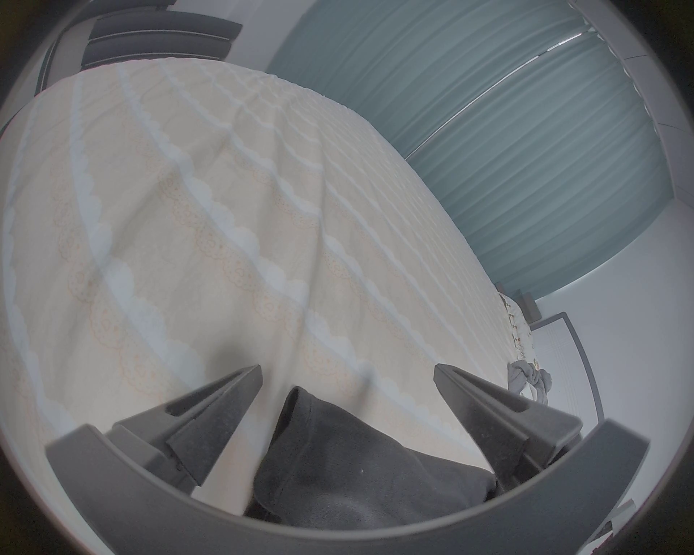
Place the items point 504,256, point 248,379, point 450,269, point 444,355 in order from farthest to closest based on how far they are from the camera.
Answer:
point 504,256 > point 450,269 > point 444,355 > point 248,379

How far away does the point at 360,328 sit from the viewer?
0.153 m

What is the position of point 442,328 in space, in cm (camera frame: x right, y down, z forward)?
(14.2, 7.6, 25.4)

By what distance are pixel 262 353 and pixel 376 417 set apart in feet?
0.321

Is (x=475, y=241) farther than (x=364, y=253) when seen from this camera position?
Yes

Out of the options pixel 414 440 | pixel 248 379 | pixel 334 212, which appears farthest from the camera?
pixel 334 212

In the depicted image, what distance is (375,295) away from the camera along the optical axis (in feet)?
0.608

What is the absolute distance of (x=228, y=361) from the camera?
82 mm

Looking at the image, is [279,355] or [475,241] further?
[475,241]

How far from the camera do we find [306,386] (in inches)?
4.06

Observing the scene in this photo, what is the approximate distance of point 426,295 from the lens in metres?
0.263

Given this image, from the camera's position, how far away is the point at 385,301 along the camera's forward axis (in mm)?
192

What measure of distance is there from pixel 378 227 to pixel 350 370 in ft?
0.642

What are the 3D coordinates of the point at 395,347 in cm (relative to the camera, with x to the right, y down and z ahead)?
(4.7, 6.7, 17.0)

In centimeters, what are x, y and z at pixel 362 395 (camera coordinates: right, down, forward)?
(1.2, 8.7, 12.4)

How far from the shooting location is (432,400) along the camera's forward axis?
0.558 feet

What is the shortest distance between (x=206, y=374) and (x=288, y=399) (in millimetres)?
46

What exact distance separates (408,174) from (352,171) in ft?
1.815

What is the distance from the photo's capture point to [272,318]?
0.356ft

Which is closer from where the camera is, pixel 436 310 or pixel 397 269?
pixel 397 269

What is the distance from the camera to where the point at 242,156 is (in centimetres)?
14.8

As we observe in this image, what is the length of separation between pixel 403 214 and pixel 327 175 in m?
0.187

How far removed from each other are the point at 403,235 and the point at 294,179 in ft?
0.654
